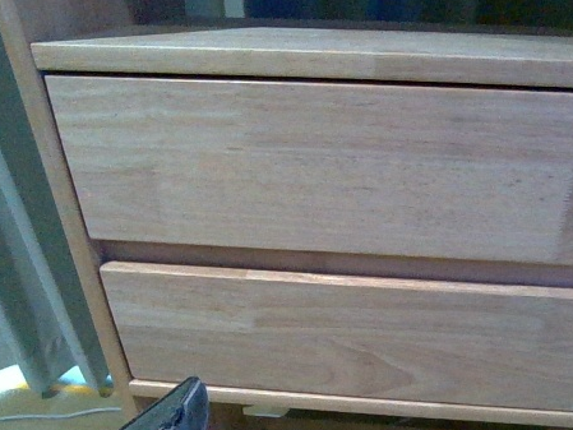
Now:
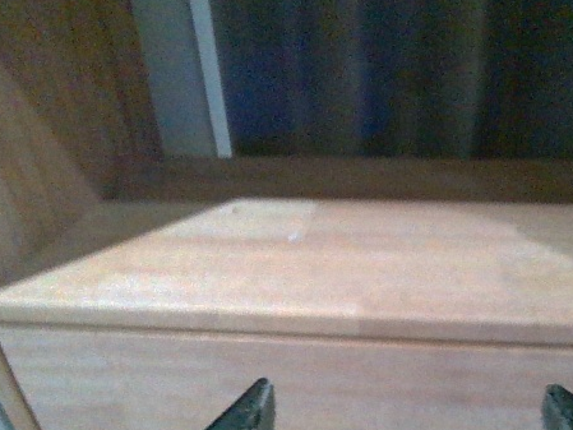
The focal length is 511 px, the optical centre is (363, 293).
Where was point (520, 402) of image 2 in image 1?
[512, 153]
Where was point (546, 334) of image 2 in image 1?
[539, 75]
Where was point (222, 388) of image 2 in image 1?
[248, 140]
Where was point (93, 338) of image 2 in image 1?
[135, 85]
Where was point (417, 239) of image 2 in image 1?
[426, 41]
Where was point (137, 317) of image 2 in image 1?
[176, 61]
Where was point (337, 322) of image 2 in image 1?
[355, 62]
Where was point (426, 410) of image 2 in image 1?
[431, 163]
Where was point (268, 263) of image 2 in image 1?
[291, 43]
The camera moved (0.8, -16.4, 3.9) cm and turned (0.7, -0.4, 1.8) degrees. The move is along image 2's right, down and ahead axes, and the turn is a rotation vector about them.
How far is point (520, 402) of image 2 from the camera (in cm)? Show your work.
In image 1: (512, 153)
Lens distortion: small
Without the rotation = (512, 153) rotated by (-0.7, 0.4, -1.8) degrees = (511, 155)
Parallax in y = 155 - 402 = -247 px
Pixels from centre = 155 - 293 = -138 px
Depth = (focal length * move down - pixels from centre * move ahead) / parallax = (511 * (-16.4) - (-138) * 3.9) / (-247) = (-8380.4 - (-538.2)) / (-247) = -7842.2 / (-247) = 31.7 cm
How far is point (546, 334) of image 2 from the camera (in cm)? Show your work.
In image 1: (539, 75)
Lens distortion: small
Without the rotation = (539, 75) rotated by (-0.7, 0.4, -1.8) degrees = (535, 76)
Parallax in y = 76 - 334 = -258 px
Pixels from centre = 76 - 293 = -217 px
Depth = (focal length * move down - pixels from centre * move ahead) / parallax = (511 * (-16.4) - (-217) * 3.9) / (-258) = (-8380.4 - (-846.3)) / (-258) = -7534.1 / (-258) = 29.2 cm
